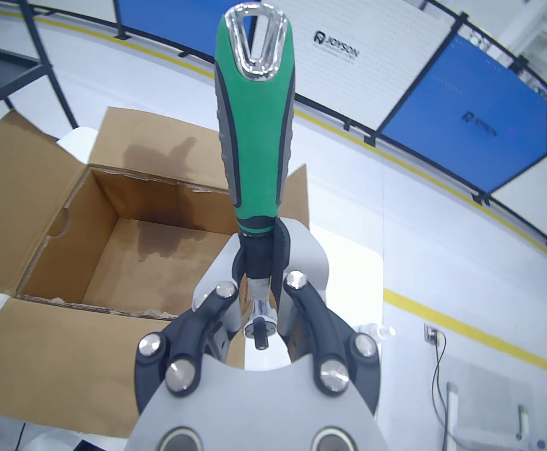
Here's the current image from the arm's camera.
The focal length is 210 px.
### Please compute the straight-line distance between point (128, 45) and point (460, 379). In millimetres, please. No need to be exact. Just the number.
3856

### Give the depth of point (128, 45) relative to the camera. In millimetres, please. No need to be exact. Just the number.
1937

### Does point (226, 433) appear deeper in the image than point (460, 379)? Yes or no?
No.

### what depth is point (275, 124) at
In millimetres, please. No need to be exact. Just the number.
77

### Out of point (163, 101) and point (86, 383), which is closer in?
point (86, 383)

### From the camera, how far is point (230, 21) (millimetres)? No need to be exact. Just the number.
63

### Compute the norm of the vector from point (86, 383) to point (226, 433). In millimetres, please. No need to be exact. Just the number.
265

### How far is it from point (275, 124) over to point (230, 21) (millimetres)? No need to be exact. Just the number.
36

